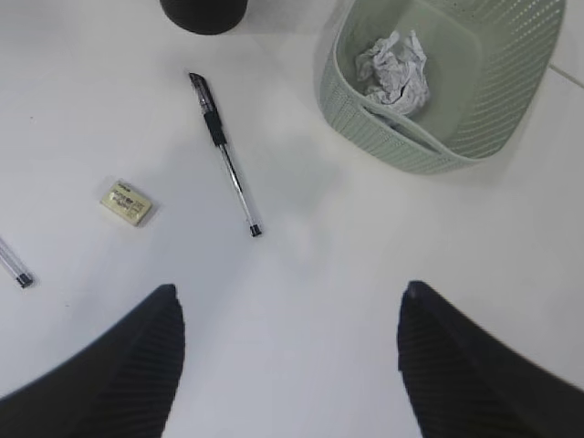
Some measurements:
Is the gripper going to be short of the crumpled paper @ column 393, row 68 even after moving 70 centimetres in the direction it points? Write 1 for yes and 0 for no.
0
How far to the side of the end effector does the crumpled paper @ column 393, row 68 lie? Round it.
9 centimetres to the right
